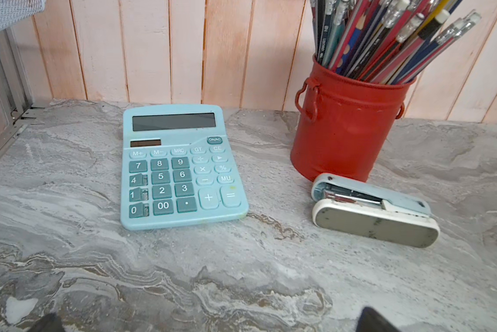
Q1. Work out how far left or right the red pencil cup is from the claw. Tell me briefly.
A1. That's 12.9 cm to the right.

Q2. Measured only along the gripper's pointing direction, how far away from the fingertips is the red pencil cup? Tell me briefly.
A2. 19.7 cm or so.

